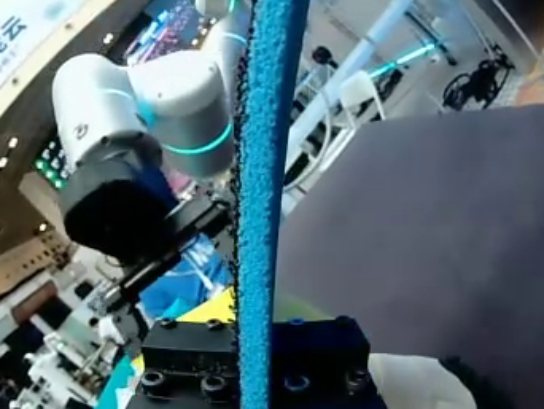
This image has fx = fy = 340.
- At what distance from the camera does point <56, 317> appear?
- Point <56, 317> sits about 5.67 m away.
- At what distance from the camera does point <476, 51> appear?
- Point <476, 51> sits about 2.19 m away.
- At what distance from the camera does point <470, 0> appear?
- Point <470, 0> sits about 1.32 m away.
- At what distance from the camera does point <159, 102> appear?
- Point <159, 102> sits about 0.35 m away.
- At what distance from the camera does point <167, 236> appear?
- Point <167, 236> sits about 0.24 m away.
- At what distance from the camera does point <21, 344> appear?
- Point <21, 344> sits about 4.75 m away.
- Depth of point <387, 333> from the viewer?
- About 0.34 m.
